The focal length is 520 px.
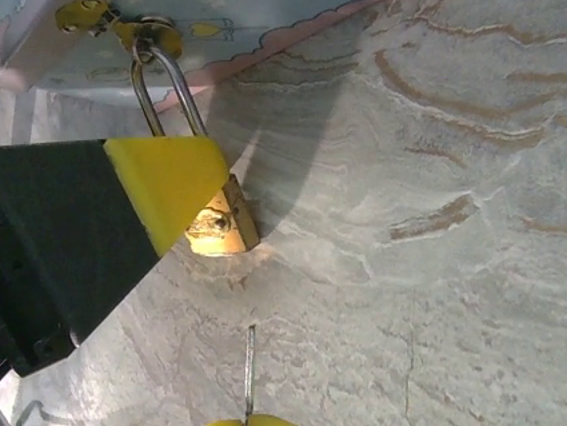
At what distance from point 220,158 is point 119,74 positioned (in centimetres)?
6.3

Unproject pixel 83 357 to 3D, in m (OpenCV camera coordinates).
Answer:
(-0.120, 0.086, 0.299)

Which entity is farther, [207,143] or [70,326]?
[207,143]

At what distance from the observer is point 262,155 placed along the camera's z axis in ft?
0.603

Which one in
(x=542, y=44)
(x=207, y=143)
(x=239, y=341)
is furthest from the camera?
(x=239, y=341)

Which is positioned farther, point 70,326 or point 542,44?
point 70,326

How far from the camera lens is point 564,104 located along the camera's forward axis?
0.111 meters

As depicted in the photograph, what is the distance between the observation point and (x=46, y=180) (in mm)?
130

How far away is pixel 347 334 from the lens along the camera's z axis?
5.81 inches

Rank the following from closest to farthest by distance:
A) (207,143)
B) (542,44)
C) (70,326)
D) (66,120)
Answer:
(542,44)
(70,326)
(207,143)
(66,120)

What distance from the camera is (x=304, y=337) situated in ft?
0.524

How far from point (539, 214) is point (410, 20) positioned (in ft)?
0.201

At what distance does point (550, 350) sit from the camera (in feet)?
0.353

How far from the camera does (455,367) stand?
122 mm

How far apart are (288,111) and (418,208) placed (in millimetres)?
61

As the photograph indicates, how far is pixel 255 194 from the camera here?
0.605ft

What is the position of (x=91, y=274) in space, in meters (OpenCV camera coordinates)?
(-0.052, 0.016, 0.136)

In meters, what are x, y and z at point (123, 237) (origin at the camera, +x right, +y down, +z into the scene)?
(-0.043, 0.006, 0.138)

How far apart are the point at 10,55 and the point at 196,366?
0.133 m

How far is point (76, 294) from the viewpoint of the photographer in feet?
0.444

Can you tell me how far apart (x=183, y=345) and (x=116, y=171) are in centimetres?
10.2

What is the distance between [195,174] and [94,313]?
49 millimetres

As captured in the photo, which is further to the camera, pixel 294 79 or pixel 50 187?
pixel 294 79
